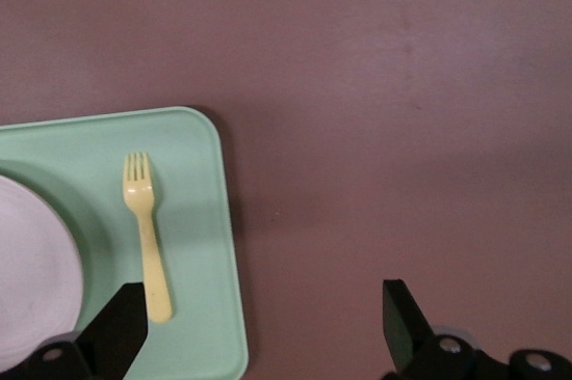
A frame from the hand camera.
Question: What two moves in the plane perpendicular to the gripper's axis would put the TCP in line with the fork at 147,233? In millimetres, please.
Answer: left 118 mm, then down 46 mm

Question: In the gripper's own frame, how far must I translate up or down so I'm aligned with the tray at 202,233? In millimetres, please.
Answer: down 47 mm

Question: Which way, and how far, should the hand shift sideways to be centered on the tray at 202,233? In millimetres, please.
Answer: left 68 mm

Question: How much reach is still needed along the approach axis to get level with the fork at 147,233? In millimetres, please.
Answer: 195 mm

